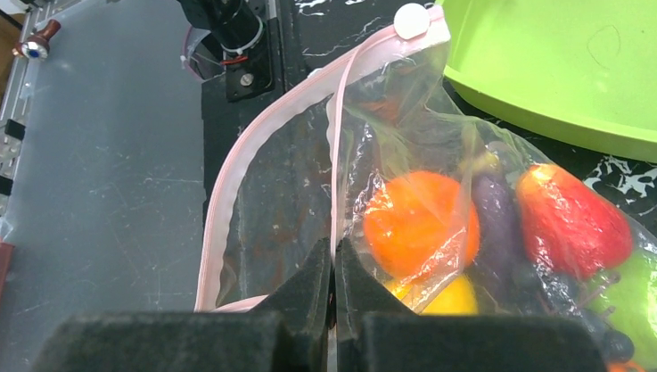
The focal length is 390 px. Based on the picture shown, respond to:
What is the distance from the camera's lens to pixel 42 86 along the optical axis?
28.60 inches

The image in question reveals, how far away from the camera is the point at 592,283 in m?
0.220

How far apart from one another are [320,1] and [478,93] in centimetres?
31.0

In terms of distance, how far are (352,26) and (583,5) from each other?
0.833ft

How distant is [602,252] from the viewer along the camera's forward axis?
218 mm

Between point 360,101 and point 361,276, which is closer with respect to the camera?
point 361,276

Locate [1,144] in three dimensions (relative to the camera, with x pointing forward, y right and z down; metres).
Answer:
(0.686, -0.572, -0.072)

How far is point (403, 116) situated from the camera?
0.636 ft

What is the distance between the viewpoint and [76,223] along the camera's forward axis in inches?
21.76

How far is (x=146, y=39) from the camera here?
0.656 metres

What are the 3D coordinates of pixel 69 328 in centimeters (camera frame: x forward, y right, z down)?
(3.3, -2.2, 1.2)

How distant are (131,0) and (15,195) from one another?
0.395 meters

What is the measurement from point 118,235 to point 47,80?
0.415 m

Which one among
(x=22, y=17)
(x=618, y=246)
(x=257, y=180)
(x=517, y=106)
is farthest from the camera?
(x=22, y=17)

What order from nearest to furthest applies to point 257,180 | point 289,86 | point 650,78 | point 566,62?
point 650,78, point 566,62, point 257,180, point 289,86

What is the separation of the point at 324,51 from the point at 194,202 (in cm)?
25.2

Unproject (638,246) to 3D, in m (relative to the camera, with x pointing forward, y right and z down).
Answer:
(0.223, 0.186, 0.036)

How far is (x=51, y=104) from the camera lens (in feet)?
2.272

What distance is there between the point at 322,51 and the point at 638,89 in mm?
339

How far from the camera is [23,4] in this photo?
876mm

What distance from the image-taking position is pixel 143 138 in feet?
1.857

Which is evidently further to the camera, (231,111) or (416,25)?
(231,111)

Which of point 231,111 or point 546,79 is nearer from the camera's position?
point 546,79
